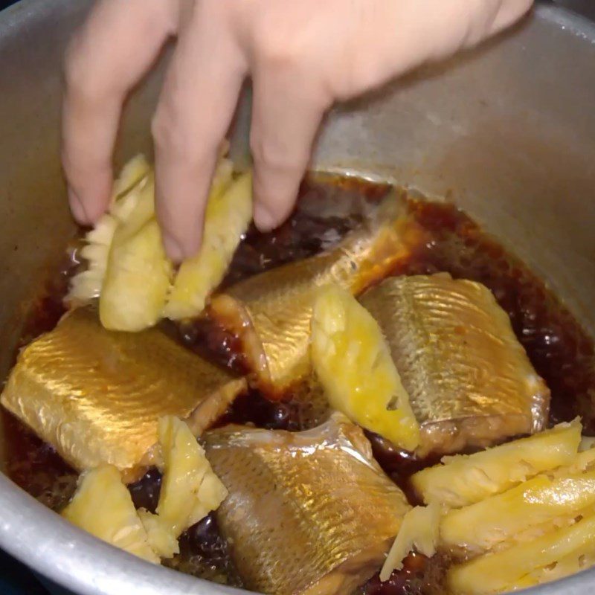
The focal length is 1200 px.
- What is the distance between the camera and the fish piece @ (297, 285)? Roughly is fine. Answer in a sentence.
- The fish piece @ (297, 285) lies at roughly 0.40 m from the camera.
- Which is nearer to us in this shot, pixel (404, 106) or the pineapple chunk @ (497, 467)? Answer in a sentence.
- From the camera's viewpoint, the closer of pixel (404, 106) and the pineapple chunk @ (497, 467) is the pineapple chunk @ (497, 467).
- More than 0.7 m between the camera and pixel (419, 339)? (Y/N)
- N.
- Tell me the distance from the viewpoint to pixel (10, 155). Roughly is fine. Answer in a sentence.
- As far as I can tell, pixel (10, 155) is 0.40 m from the camera.
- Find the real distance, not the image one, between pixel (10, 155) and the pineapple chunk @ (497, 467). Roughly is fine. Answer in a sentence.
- Taking depth into account, pixel (10, 155) and the pineapple chunk @ (497, 467) are 0.19 m apart.
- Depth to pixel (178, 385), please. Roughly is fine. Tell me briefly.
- Pixel (178, 385) lies at roughly 0.38 m from the camera.
